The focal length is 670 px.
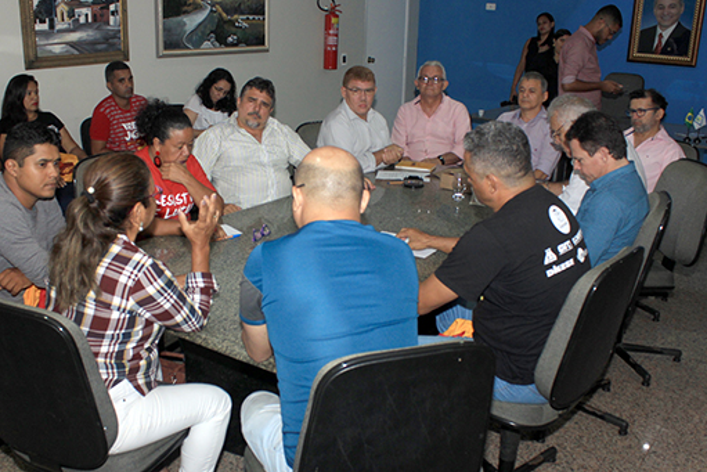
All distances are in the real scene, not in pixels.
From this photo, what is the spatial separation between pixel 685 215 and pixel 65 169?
3486 millimetres

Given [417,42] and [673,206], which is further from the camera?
[417,42]

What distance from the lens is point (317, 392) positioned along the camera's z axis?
1351mm

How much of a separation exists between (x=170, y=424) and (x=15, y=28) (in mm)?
3836

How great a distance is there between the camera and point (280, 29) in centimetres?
674

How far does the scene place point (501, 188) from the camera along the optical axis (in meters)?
2.24

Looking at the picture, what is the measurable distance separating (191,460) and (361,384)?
887mm

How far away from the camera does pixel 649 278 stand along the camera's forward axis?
331 centimetres

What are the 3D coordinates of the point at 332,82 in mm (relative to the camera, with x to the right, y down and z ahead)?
(-236, -1713, 7554)

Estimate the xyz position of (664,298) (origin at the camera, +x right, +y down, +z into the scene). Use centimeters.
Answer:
(195, 39, 427)

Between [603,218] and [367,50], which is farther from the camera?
[367,50]

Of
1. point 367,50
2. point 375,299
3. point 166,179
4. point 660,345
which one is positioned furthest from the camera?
point 367,50

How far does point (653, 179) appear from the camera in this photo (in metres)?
3.95

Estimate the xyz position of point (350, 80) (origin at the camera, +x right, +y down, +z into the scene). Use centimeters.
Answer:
(-2, -95, 417)

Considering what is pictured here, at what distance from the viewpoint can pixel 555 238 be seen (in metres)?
2.05

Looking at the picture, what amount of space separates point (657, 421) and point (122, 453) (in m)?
2.35

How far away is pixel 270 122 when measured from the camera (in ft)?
12.3

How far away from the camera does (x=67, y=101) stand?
5.00 meters

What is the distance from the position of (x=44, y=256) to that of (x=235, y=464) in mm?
1071

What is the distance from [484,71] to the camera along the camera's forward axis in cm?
805

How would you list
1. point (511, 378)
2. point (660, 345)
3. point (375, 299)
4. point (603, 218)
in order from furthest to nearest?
1. point (660, 345)
2. point (603, 218)
3. point (511, 378)
4. point (375, 299)

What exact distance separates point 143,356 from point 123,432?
0.72ft

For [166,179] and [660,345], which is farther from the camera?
[660,345]
